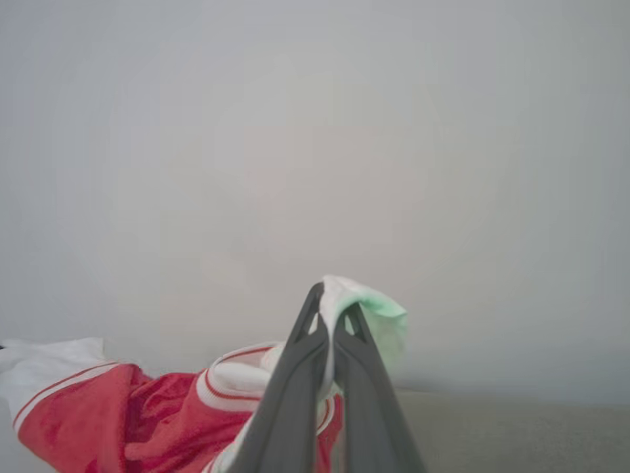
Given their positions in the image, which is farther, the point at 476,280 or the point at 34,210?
the point at 34,210

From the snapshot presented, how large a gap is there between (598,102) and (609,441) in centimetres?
36.4

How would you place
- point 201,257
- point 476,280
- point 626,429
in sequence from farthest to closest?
1. point 201,257
2. point 476,280
3. point 626,429

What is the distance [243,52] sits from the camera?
42.2cm

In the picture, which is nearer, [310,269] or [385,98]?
[385,98]

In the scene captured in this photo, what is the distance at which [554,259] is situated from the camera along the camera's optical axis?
418 millimetres

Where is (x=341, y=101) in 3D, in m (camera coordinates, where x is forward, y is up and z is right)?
(0.409, 0.170, 0.034)

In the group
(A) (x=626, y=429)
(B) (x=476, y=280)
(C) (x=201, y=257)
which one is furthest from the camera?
(C) (x=201, y=257)

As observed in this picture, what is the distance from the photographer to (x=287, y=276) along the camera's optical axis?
22.16 inches

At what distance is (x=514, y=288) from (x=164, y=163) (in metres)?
0.57

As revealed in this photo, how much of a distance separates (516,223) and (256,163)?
36.7 centimetres

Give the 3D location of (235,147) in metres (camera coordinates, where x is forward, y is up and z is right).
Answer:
(0.483, 0.131, -0.116)

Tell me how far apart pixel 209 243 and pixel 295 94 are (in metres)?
0.30

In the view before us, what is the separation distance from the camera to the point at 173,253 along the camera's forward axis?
0.61 meters

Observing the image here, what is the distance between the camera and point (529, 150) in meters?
0.37

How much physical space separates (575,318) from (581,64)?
1.105 feet

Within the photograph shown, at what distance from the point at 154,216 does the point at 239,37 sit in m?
0.34

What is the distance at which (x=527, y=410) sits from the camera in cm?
39.2

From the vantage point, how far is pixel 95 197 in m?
0.61

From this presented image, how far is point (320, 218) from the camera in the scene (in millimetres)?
492

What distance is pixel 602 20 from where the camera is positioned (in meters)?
0.30

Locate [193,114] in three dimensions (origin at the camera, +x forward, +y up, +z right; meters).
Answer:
(0.480, 0.177, -0.176)

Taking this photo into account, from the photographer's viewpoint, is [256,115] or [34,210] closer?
[256,115]
